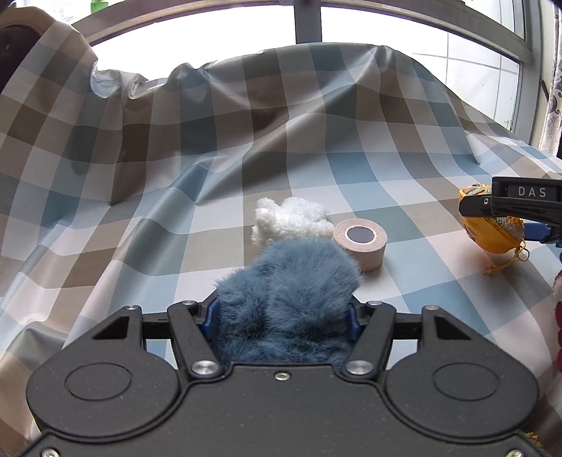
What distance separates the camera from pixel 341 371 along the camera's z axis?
0.058 metres

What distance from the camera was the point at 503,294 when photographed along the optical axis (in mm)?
173

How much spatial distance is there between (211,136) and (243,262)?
26.2cm

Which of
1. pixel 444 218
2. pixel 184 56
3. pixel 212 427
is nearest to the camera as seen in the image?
pixel 212 427

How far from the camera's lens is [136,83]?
360mm

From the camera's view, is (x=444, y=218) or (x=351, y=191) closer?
(x=444, y=218)

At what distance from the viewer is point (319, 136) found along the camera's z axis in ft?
1.199

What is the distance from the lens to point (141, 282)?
0.213 meters

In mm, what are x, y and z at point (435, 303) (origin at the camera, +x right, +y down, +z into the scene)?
(123, 60, 182)

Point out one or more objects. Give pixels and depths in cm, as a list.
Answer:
- pouch (495, 236): 16.5 cm
- fluffy blue plush (288, 292): 11.0 cm
- beige tape roll (362, 243): 21.5 cm
- white fluffy plush (288, 220): 20.4 cm

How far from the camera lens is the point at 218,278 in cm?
22.1

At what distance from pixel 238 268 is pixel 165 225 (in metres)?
0.105

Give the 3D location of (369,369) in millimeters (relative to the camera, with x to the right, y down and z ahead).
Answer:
(22, 35, 56)

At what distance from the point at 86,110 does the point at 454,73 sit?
1571 mm

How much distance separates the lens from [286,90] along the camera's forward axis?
40.2 centimetres

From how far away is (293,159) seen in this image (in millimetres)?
356

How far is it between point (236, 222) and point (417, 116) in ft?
1.262

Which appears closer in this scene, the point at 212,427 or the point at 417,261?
the point at 212,427
